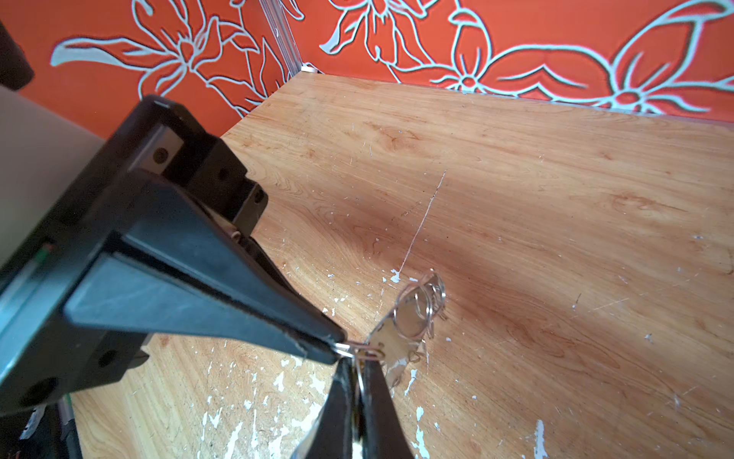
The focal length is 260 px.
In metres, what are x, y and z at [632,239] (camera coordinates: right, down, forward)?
(0.283, 0.017, 0.265)

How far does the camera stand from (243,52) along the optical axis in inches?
26.04

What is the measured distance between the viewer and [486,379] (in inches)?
9.06

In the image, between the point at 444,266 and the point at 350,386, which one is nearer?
the point at 350,386

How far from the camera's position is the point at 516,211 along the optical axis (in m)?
0.317

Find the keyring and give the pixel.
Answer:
(391,337)

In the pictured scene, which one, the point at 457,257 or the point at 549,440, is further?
the point at 457,257

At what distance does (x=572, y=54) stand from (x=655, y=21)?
8.1cm

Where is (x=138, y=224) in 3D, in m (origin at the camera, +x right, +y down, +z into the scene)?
(-0.070, 0.001, 0.082)

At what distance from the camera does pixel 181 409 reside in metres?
0.283

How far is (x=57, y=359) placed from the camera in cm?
8.0

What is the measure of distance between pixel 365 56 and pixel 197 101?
415mm

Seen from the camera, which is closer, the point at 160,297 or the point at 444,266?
the point at 160,297

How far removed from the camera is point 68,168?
0.341ft

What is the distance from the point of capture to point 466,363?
9.47 inches

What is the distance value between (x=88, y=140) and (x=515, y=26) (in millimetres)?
528

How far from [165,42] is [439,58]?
56.8 cm

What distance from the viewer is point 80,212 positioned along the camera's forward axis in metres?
0.090
